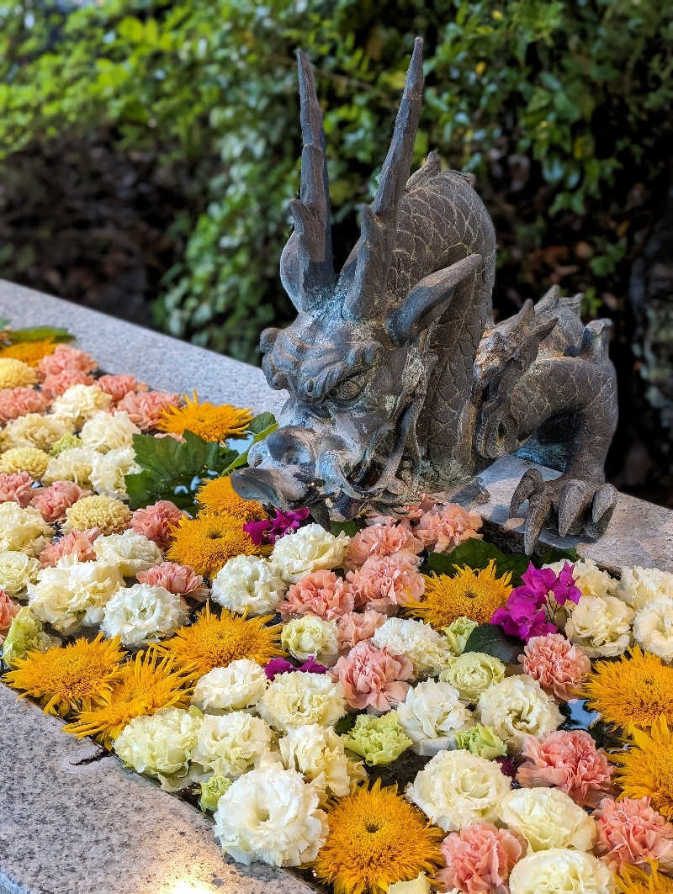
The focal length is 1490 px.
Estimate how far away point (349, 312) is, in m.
1.002
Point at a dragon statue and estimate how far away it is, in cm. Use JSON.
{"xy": [426, 353], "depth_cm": 104.6}
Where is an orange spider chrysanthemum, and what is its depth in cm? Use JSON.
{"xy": [134, 697], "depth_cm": 101.9}
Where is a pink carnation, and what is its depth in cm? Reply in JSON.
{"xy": [567, 765], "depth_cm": 94.9}
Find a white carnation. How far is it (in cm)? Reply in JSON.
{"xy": [271, 819], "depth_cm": 90.5}
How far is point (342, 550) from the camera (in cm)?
117.5
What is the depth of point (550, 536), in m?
1.214
